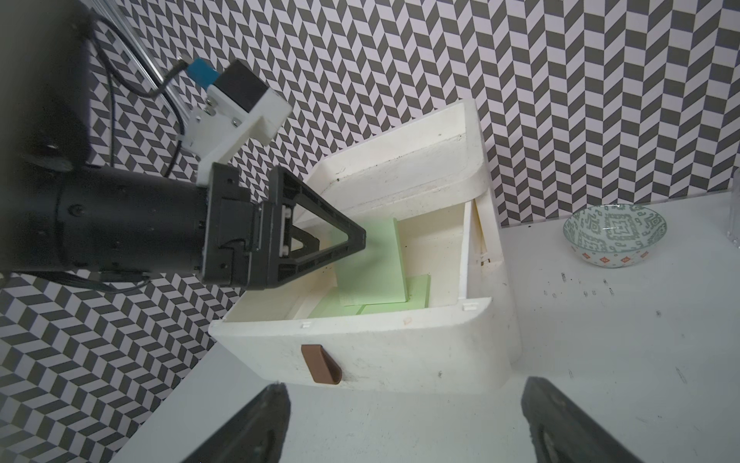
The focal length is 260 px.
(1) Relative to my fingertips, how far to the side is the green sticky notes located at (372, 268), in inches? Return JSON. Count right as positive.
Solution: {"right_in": -0.7}
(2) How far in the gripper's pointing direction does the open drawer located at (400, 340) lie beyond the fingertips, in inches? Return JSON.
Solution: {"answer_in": 2.3}
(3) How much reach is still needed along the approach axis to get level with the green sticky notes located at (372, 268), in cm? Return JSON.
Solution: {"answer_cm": 16.7}
